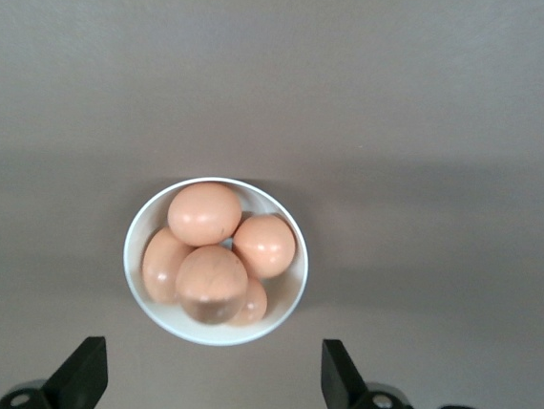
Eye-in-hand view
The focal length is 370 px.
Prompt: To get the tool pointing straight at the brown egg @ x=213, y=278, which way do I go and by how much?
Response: 5 mm to the left, 15 mm up

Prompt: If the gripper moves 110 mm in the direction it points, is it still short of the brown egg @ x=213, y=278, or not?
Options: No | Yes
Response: No

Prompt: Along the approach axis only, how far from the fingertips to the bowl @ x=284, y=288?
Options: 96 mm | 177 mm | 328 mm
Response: 96 mm

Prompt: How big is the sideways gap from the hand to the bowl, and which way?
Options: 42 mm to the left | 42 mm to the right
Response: 42 mm to the right

